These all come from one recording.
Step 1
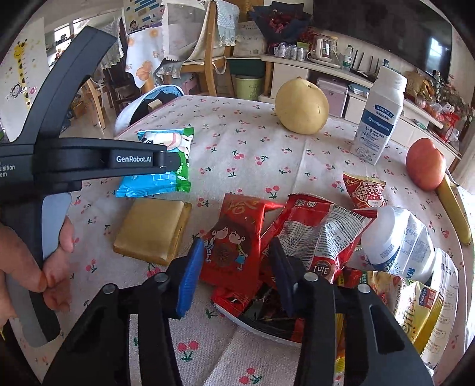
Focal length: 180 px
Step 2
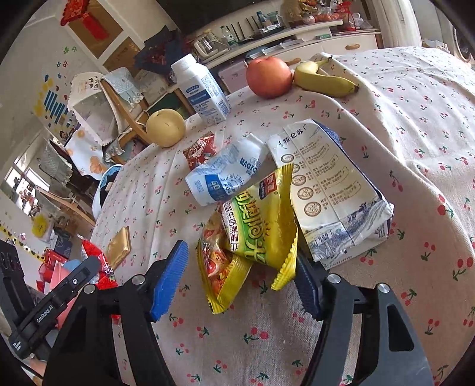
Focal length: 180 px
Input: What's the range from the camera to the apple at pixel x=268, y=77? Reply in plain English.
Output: The camera is 23.9 cm from the apple at pixel x=268, y=77.
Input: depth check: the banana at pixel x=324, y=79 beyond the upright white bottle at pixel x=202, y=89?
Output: No.
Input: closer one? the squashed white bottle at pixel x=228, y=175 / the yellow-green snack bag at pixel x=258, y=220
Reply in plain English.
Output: The yellow-green snack bag is in front.
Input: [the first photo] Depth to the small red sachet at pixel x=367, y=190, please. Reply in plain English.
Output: Depth: 13.9 cm.
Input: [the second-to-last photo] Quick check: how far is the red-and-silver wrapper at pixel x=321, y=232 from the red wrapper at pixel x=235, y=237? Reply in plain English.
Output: 5.7 cm or so.
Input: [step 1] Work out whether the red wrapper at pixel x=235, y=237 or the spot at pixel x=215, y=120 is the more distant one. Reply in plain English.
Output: The spot at pixel x=215, y=120 sits farther back.
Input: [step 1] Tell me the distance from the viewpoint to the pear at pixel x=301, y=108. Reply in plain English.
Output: It's 20.9 cm away.
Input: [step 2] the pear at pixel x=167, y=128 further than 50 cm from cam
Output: No.
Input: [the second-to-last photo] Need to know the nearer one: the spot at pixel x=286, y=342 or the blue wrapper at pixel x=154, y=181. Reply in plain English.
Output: Should be the spot at pixel x=286, y=342.
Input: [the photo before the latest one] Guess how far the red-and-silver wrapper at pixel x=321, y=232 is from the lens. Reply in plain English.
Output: Close to 11.2 cm.
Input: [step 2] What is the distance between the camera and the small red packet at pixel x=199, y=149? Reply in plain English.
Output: I'd estimate 23.0 cm.
